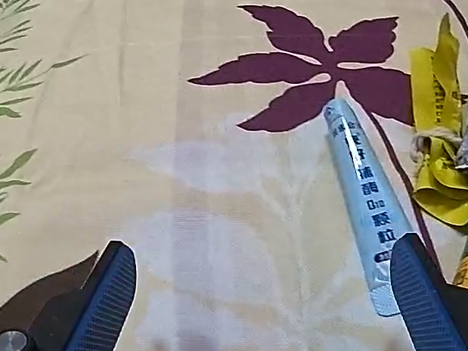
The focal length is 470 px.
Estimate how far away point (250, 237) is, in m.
0.164
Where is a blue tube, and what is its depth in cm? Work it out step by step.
Pixel: (375, 212)
Edge pixels: (348, 212), (396, 199)
Size in pixels = √((396 − 348)² + (212 − 199)²) = 50 px
Physical size ≈ 1.8 cm
Depth = focal length × physical size ÷ size in pixels = 470 × 1.8 ÷ 50 = 16.9 cm
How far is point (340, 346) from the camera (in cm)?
13.4
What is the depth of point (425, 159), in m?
0.176
